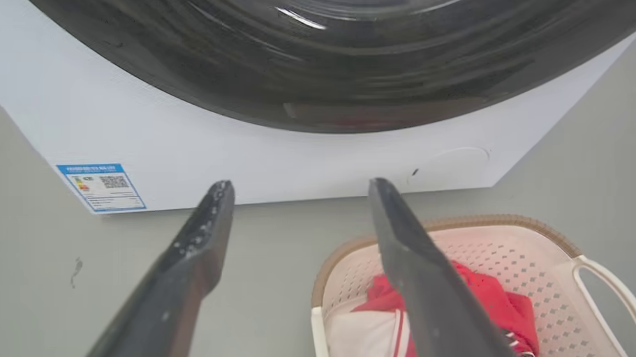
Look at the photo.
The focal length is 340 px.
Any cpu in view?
No.
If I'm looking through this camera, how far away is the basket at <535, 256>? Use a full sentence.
The distance between the lens and the basket at <535, 256> is 40.3 centimeters.
